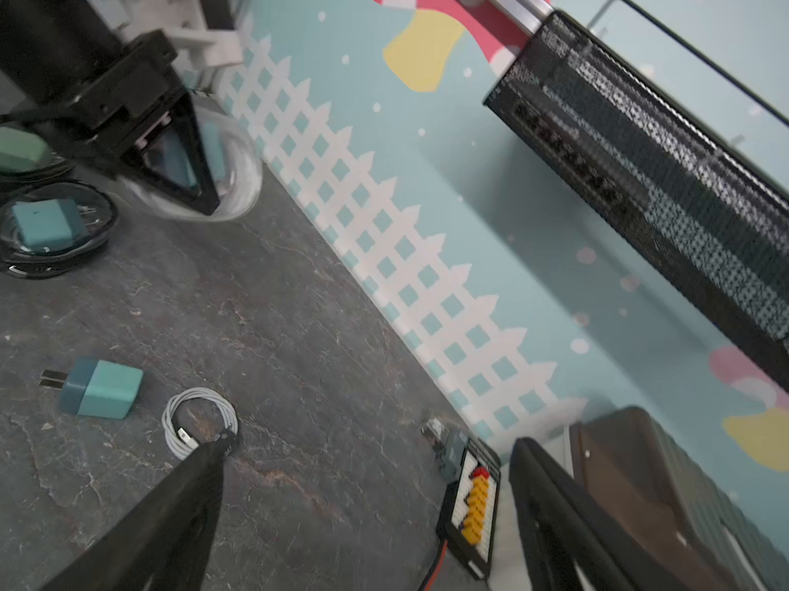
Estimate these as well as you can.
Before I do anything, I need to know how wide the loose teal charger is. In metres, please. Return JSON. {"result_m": 0.043}
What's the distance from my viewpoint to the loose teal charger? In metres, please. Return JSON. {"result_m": 0.254}
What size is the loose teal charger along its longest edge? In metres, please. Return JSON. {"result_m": 0.076}
